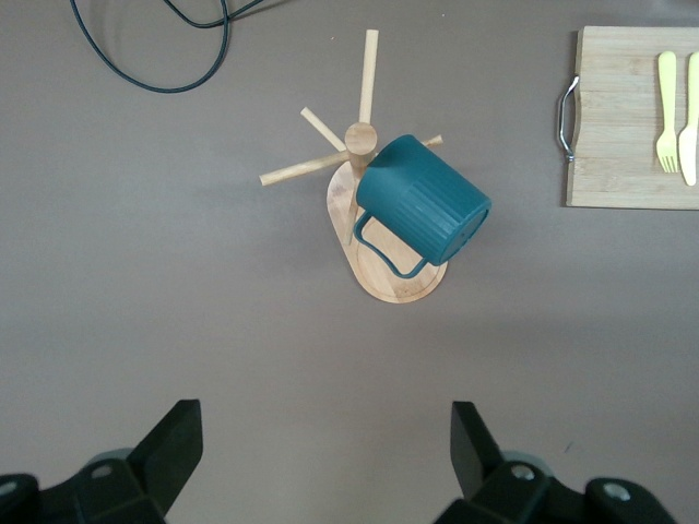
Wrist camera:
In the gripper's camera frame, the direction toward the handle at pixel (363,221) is up.
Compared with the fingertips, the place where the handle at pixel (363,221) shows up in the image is higher.
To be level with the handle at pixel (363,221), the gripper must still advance 23.9 centimetres.
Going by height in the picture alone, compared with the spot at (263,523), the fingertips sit higher.
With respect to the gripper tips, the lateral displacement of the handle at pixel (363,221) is 1.9 centimetres to the right.
